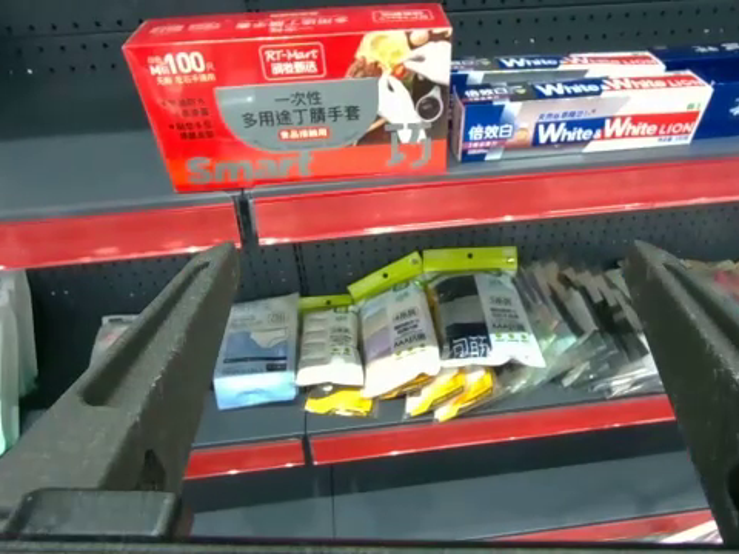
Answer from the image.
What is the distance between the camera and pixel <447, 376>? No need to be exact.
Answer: 689 millimetres
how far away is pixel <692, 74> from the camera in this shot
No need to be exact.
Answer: 443 millimetres
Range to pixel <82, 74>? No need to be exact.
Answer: 614 millimetres
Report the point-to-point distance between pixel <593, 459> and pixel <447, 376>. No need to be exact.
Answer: 530 millimetres
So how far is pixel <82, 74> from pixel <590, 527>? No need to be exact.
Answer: 1078 millimetres
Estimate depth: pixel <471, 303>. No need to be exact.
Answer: 734 millimetres
